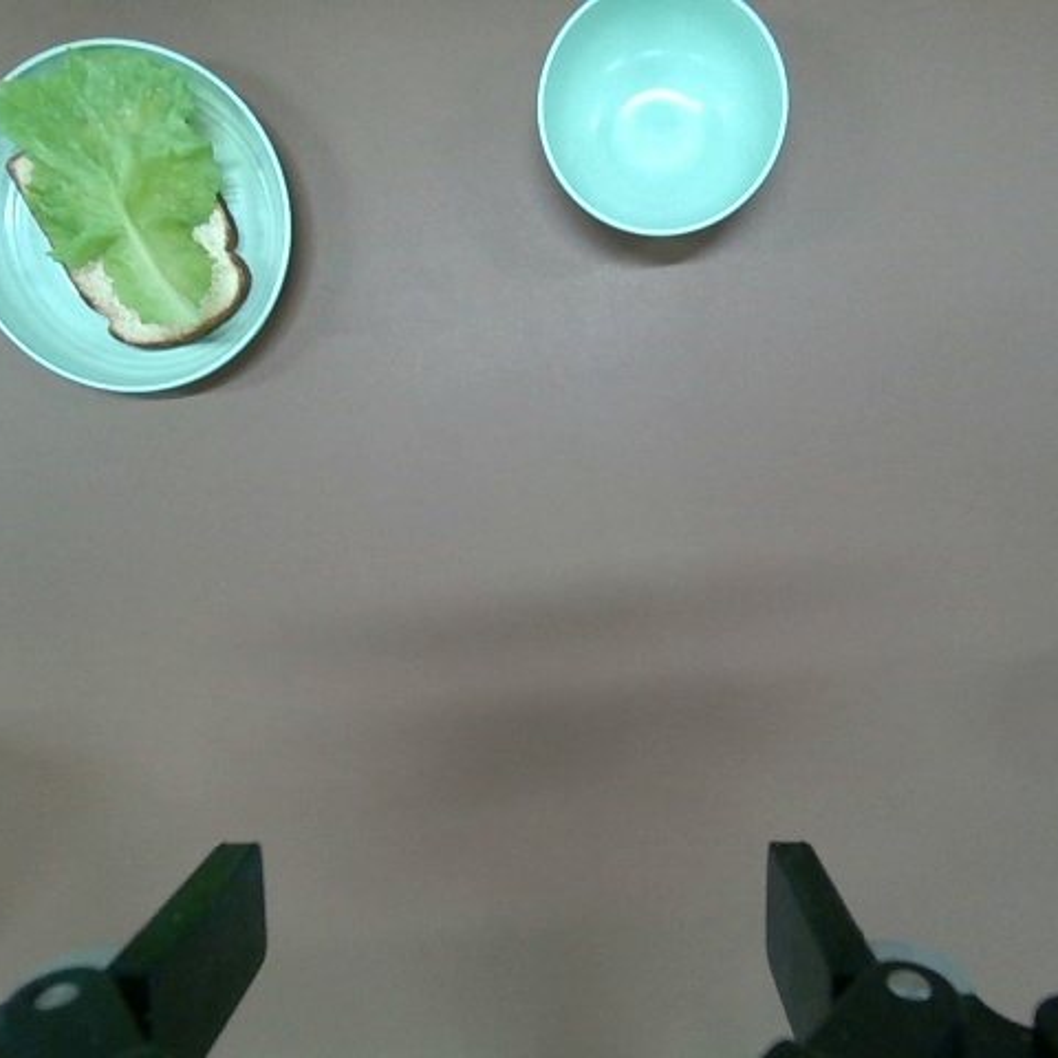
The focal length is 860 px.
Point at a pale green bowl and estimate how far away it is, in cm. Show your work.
Position in the image: (664, 93)
Edges: (538, 117), (785, 117)
Size in pixels = 785 − 538 = 247 px
Physical size ≈ 13.5 cm
Depth = focal length × physical size ÷ size in pixels = 860 × 13.5 ÷ 247 = 47.0 cm
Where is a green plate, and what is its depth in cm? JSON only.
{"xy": [23, 287], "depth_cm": 51.4}
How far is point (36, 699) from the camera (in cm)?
56.5
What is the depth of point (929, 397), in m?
0.528
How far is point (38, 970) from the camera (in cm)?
59.6
